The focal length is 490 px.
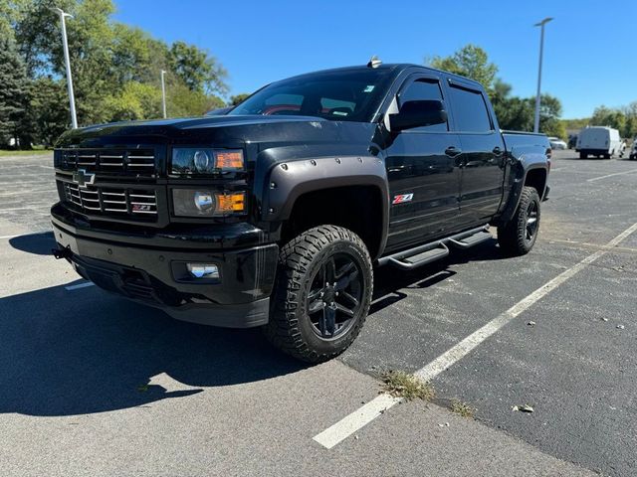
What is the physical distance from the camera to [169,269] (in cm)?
268

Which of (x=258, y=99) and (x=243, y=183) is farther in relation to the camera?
(x=258, y=99)

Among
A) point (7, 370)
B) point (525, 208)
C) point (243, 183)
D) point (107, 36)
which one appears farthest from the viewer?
point (107, 36)

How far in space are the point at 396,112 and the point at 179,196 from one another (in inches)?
73.8

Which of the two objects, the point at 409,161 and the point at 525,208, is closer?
the point at 409,161

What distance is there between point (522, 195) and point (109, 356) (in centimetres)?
497

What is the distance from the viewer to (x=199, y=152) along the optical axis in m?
2.59

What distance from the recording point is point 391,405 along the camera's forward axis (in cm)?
278

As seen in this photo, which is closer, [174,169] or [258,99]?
[174,169]

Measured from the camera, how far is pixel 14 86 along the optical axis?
40.2 m

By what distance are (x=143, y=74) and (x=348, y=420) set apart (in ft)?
182

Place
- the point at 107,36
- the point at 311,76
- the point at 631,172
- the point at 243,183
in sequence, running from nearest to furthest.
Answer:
the point at 243,183 < the point at 311,76 < the point at 631,172 < the point at 107,36

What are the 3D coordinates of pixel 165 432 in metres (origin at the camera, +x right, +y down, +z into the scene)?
(-0.79, 1.01, 2.53)

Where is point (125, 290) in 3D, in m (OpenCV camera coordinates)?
(-1.16, 0.32, 2.95)

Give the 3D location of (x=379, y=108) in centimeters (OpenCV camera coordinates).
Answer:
(45, -95, 358)

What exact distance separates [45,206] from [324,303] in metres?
9.25

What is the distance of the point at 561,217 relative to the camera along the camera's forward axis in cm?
959

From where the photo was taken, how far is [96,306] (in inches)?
171

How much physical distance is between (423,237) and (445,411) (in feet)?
5.99

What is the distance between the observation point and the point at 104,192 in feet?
9.79

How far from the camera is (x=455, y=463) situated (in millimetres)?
2293

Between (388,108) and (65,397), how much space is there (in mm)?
2877

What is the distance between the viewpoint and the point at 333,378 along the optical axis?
310 cm
